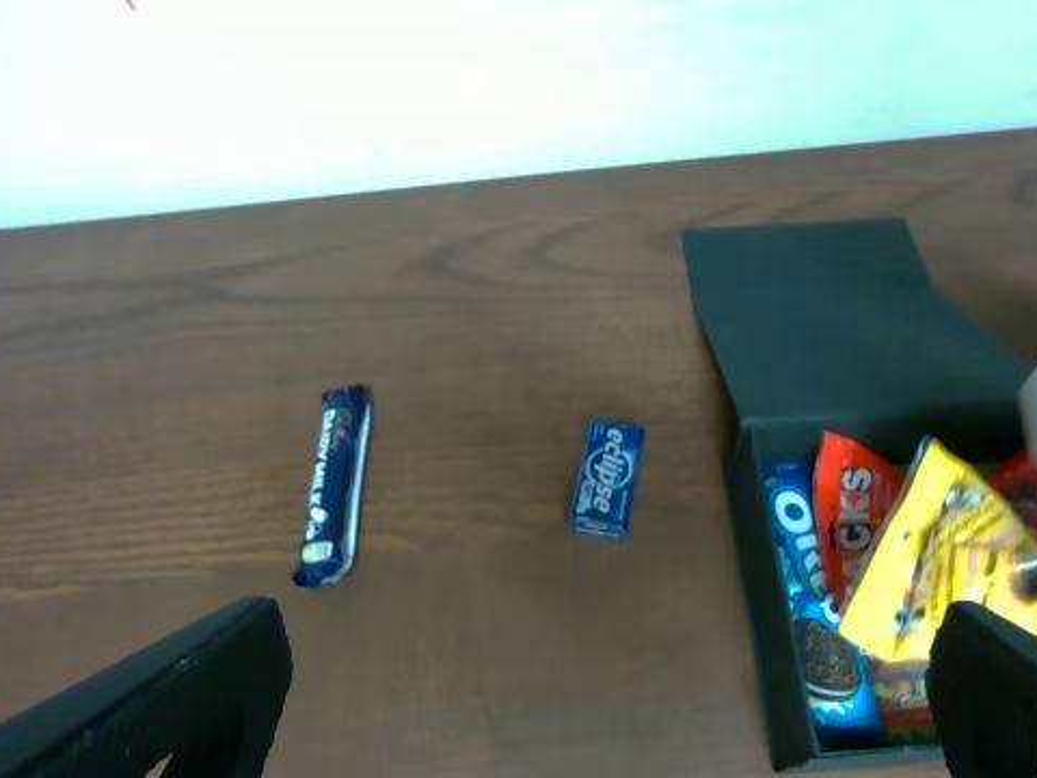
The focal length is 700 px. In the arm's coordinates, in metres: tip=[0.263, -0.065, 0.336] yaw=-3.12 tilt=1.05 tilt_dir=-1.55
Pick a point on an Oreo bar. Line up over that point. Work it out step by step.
Oreo bar: at (845, 714)
Spot straight below the gripper: below the image
Gap right in the image ≈ 0.127 m
Gap up in the image ≈ 0.037 m
Image right, in the arm's axes = (cos(yaw), sin(yaw)) = (cos(-3.12), sin(-3.12)) = (-1.000, -0.022)
Image up, in the arm's axes = (-sin(yaw), cos(yaw)) = (0.022, -1.000)
Move = gap right × image right + gap up × image up = 0.127 × (-1.000, -0.022) + 0.037 × (0.022, -1.000) = (-0.126, -0.040) m
Target = tip + move = (0.263, -0.065) + (-0.126, -0.040) = (0.137, -0.105) m
Distance to move = √((-0.126)² + (-0.040)²) = 0.132 m
Already lined up (within 0.02 m)? 0.132 ≥ 0.02, so no
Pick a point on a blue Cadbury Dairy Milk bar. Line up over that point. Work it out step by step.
Blue Cadbury Dairy Milk bar: at (346, 422)
Spot straight below the gripper: below the image
Gap right in the image ≈ -0.178 m
Gap up in the image ≈ 0.227 m
Image right, in the arm's axes = (cos(yaw), sin(yaw)) = (cos(-3.12), sin(-3.12)) = (-1.000, -0.022)
Image up, in the arm's axes = (-sin(yaw), cos(yaw)) = (0.022, -1.000)
Move = gap right × image right + gap up × image up = -0.178 × (-1.000, -0.022) + 0.227 × (0.022, -1.000) = (0.183, -0.223) m
Target = tip + move = (0.263, -0.065) + (0.183, -0.223) = (0.446, -0.288) m
Distance to move = √(0.183² + (-0.223)²) = 0.288 m
Already lined up (within 0.02 m)? 0.288 ≥ 0.02, so no
